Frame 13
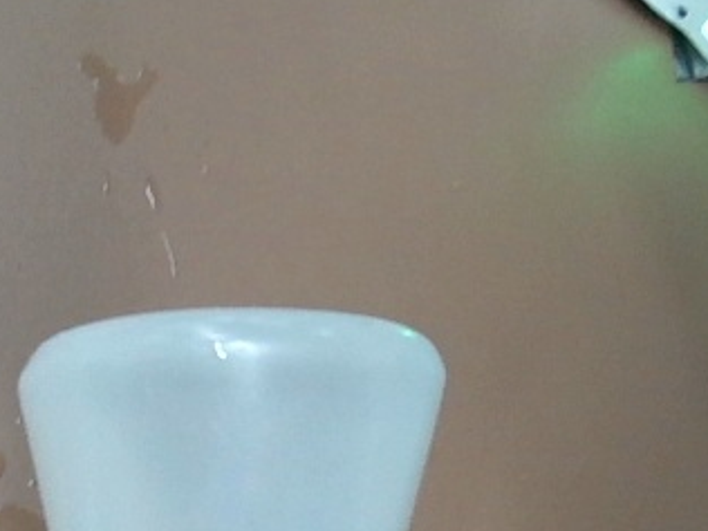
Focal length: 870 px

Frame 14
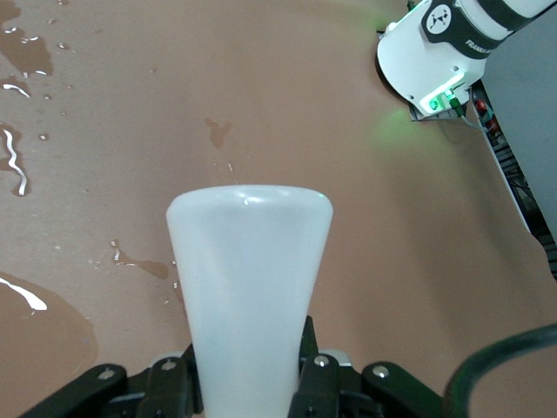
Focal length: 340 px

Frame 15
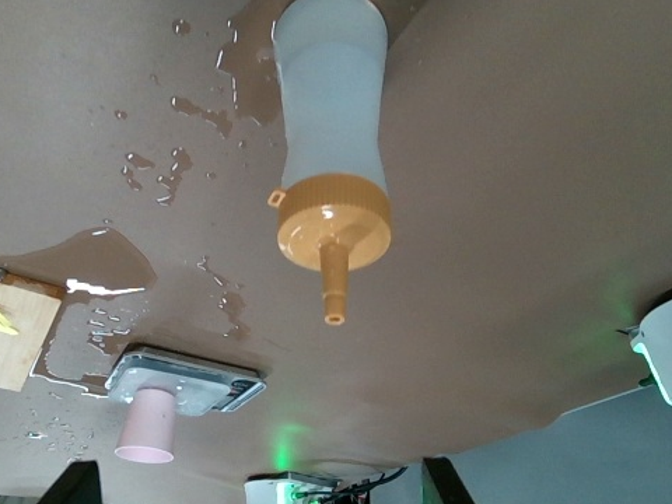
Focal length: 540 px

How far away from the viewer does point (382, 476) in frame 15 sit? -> 51.4 inches or so.
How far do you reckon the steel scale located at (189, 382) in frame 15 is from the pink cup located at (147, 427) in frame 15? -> 3.0 inches
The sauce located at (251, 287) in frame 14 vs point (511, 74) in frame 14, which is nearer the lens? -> The sauce located at (251, 287) in frame 14 is nearer.
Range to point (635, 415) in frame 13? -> Somewhere near 17.8 inches.
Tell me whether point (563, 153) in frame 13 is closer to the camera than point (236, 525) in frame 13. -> No
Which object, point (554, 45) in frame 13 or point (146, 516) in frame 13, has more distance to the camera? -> The farther one is point (554, 45) in frame 13.
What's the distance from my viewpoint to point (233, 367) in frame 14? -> Somewhere near 4.5 inches.
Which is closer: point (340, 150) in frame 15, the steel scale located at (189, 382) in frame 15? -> Point (340, 150) in frame 15 is closest.
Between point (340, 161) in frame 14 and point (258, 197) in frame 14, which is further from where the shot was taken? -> Point (340, 161) in frame 14 is deeper.
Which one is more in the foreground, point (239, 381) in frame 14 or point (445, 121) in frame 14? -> It's point (239, 381) in frame 14.
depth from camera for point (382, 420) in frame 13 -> Estimated at 4.9 inches.
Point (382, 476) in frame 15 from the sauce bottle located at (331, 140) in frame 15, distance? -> That's roughly 47.8 inches.
